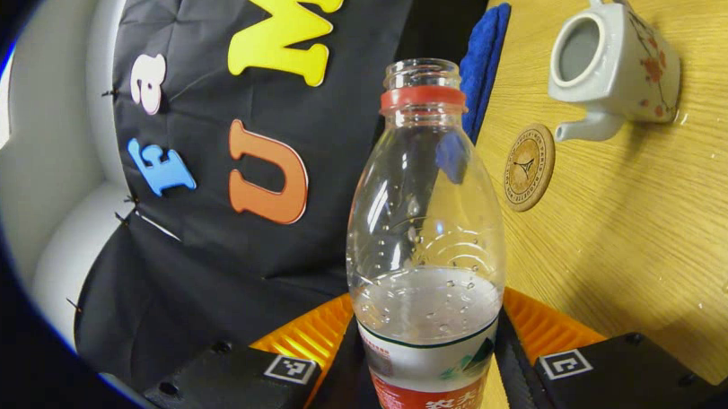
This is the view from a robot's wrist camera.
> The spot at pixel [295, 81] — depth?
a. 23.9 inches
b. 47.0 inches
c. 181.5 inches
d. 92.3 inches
a.
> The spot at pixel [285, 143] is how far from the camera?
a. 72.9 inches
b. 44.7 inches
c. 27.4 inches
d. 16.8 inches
c.
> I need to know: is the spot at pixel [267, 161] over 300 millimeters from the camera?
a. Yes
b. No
a.
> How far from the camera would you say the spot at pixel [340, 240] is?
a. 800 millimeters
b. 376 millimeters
a.
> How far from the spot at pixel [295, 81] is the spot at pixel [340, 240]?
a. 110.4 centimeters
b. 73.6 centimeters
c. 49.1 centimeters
c.
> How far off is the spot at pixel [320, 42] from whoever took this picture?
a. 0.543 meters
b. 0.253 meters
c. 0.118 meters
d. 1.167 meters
a.
